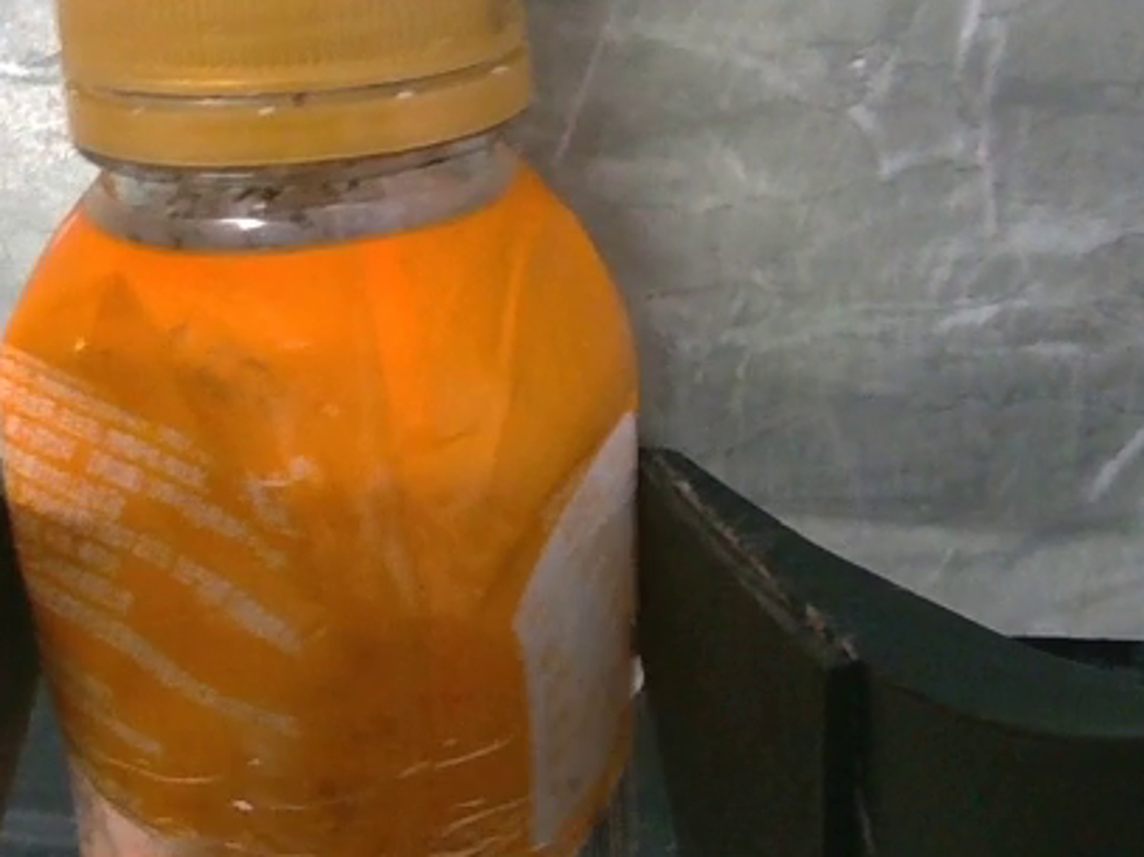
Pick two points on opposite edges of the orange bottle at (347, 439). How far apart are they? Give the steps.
Real size ≈ 5.9 cm
Opposite edges: (4, 439), (633, 439)
Size in the image = 633 - 4 = 629 px
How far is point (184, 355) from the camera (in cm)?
10.0
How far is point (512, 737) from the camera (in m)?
0.11
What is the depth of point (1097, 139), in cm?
12.2
